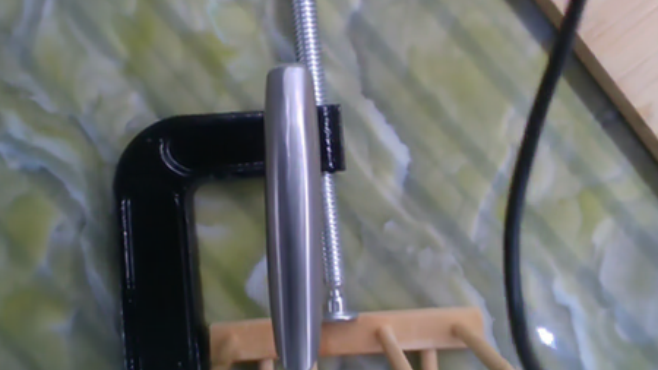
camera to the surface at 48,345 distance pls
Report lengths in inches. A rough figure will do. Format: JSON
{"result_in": 15}

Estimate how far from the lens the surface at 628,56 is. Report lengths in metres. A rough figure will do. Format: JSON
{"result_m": 0.38}

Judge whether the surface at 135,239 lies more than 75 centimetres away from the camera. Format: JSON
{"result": false}

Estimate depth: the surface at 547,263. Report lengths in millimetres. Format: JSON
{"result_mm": 393}

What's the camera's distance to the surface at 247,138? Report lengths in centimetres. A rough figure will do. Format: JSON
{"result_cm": 37}

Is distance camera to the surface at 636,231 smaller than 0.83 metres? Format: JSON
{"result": true}

